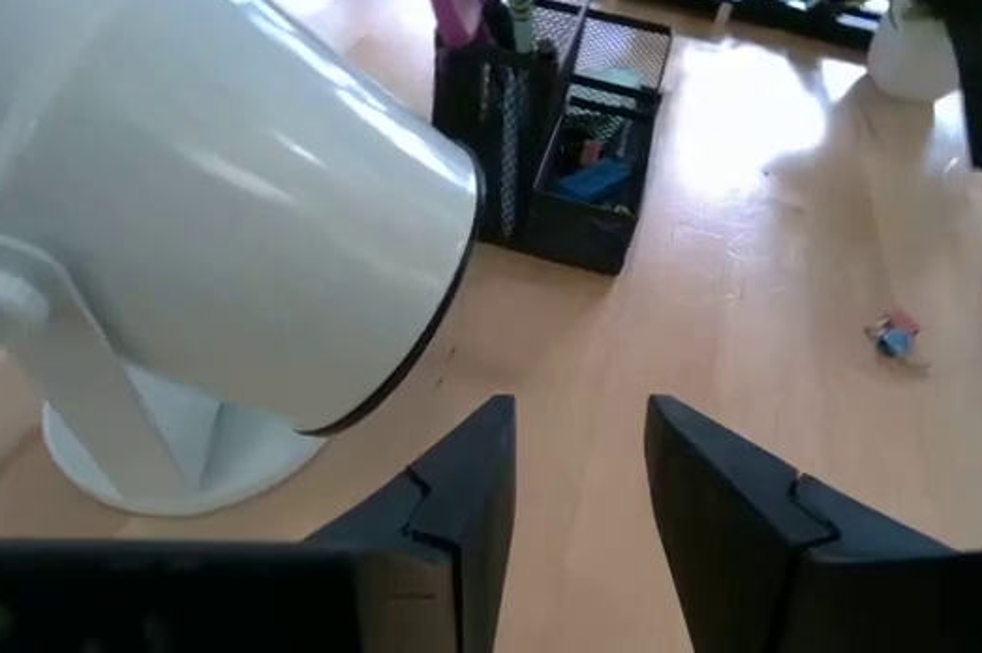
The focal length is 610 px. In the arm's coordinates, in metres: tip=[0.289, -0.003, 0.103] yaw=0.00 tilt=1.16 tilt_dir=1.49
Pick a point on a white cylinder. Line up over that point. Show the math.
White cylinder: at (153, 136)
Going straight down, the gripper lands at: (493, 641)
Gap right in the image ≈ -0.089 m
Gap up in the image ≈ 0.050 m
Image right, in the arm's axes = (cos(yaw), sin(yaw)) = (cos(0.00), sin(0.00)) = (1.000, 0.000)
Image up, in the arm's axes = (-sin(yaw), cos(yaw)) = (0.000, 1.000)
Move = gap right × image right + gap up × image up = -0.089 × (1.000, 0.000) + 0.050 × (0.000, 1.000) = (-0.089, 0.050) m
Goal = tip + move = (0.289, -0.003) + (-0.089, 0.050) = (0.200, 0.047) m
Length of the move = √((-0.089)² + 0.050²) = 0.102 m
Already lined up (within 0.02 m)? 0.102 ≥ 0.02, so no
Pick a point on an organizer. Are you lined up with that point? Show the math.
Organizer: at (517, 100)
Going straight down, the gripper lands at: (493, 641)
Gap right in the image ≈ -0.007 m, ignoring height (the point only appears right of the landing spot because of the viewpoint)
Gap up in the image ≈ 0.193 m
Image right, in the arm's axes = (cos(yaw), sin(yaw)) = (cos(0.00), sin(0.00)) = (1.000, 0.000)
Image up, in the arm's axes = (-sin(yaw), cos(yaw)) = (0.000, 1.000)
Move = gap right × image right + gap up × image up = -0.007 × (1.000, 0.000) + 0.193 × (0.000, 1.000) = (-0.007, 0.193) m
Goal = tip + move = (0.289, -0.003) + (-0.007, 0.193) = (0.282, 0.190) m
Length of the move = √((-0.007)² + 0.193²) = 0.193 m
Lined up (within 0.02 m)? 0.193 ≥ 0.02, so no
